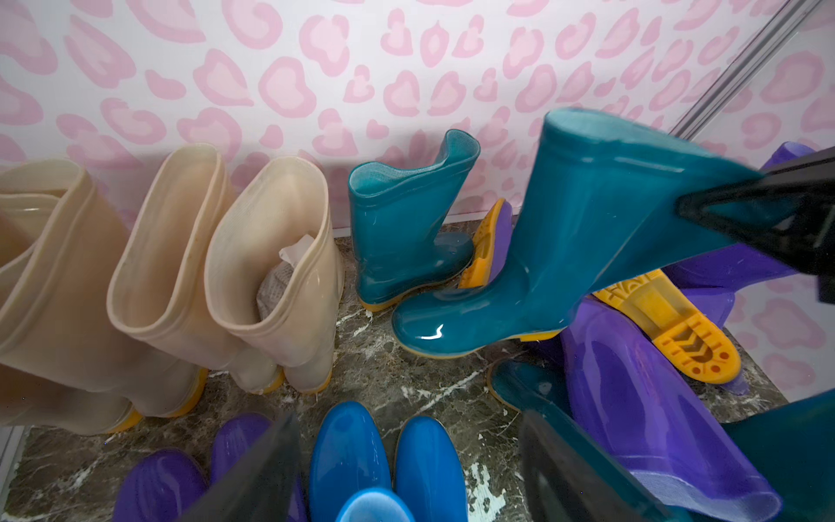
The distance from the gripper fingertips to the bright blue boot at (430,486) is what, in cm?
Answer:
Roughly 29.9 cm.
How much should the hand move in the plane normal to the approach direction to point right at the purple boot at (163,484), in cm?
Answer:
Left by 25.9 cm; down by 25.0 cm.
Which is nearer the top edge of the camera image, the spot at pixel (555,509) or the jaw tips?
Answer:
The jaw tips.
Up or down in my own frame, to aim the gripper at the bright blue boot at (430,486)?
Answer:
Down.
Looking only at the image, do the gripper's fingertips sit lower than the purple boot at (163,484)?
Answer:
No.
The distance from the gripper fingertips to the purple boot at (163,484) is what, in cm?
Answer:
Roughly 37.7 cm.
